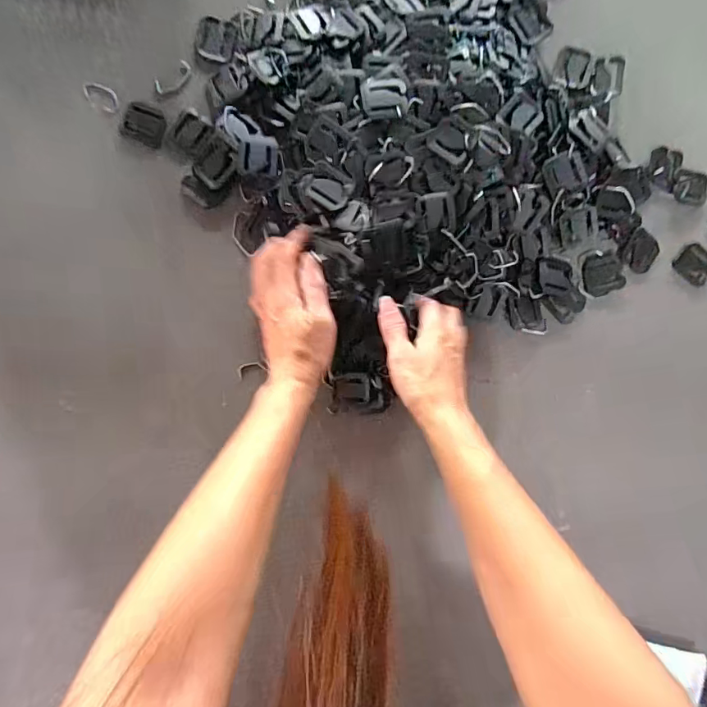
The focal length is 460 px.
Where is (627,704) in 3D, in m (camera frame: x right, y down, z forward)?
(0.133, 0.171, 0.225)

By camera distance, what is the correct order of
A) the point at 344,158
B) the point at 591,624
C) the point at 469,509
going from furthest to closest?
the point at 344,158, the point at 469,509, the point at 591,624

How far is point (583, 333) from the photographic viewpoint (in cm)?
45.9

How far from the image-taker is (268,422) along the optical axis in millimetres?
338

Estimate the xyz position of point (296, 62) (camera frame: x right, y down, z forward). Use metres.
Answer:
(-0.051, -0.262, 0.417)

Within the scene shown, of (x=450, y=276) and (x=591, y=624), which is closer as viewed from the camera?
(x=591, y=624)

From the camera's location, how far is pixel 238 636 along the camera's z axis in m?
0.261

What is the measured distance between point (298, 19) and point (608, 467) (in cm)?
51.5

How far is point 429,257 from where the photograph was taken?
416 millimetres

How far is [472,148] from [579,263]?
0.523 feet

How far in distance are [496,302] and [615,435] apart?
18.0cm

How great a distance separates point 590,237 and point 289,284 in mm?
299

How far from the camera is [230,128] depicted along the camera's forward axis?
42.2 cm

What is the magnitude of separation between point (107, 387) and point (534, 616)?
39.5cm

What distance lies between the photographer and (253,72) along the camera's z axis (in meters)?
0.421

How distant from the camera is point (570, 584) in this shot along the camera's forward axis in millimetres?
260

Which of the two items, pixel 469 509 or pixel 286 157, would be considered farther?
pixel 286 157

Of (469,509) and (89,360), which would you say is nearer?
(469,509)

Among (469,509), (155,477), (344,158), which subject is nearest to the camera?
(469,509)

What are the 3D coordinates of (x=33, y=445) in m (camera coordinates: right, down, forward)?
(-0.294, 0.085, 0.425)

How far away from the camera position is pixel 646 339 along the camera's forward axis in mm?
462

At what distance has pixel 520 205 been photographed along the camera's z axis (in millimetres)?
422

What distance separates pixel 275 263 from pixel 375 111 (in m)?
0.161
